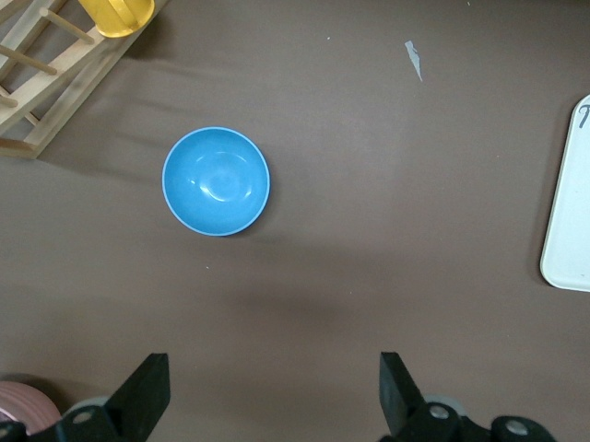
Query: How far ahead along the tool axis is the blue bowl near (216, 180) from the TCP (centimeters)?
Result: I'd say 32.9 centimetres.
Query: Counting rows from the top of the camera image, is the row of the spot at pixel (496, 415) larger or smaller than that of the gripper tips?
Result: The row number is larger for the spot at pixel (496, 415).
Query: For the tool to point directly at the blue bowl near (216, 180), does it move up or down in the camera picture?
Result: Up, in its own frame.
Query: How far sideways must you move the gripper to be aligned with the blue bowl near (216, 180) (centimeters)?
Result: Around 10.1 centimetres left.
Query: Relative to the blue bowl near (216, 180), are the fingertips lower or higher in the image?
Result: The fingertips are lower in the image.
